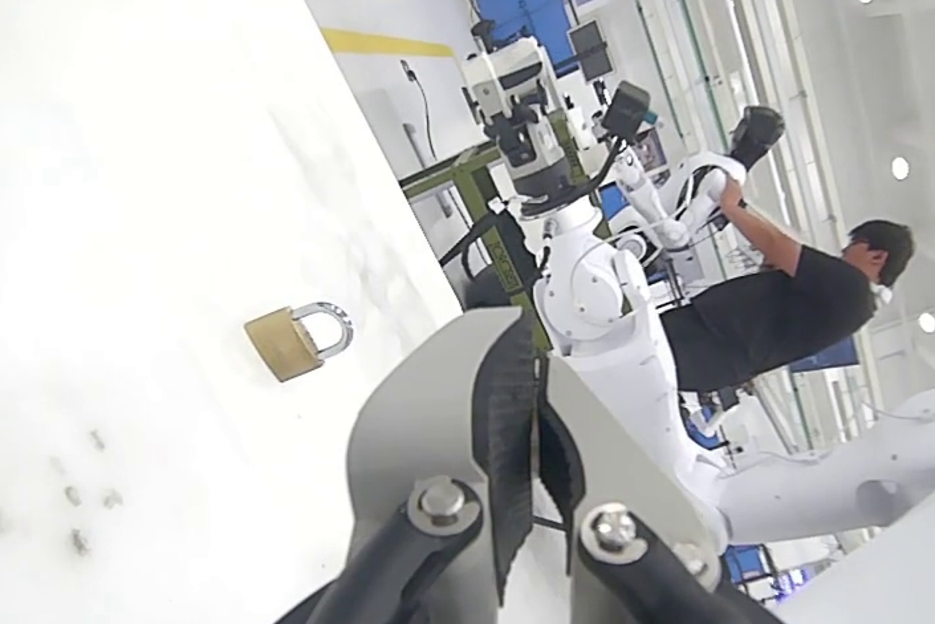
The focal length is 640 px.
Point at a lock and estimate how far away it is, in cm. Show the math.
Location: (281, 336)
Edge pixels: (292, 310), (315, 369)
Apparent span = √((315 - 292)² + (369 - 310)²) = 63 px
True span ≈ 4.1 cm
Depth = focal length · true span / apparent span = 640 · 4.1 / 63 = 41.7 cm
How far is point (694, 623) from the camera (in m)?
0.076
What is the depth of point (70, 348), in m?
0.271
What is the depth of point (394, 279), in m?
0.667
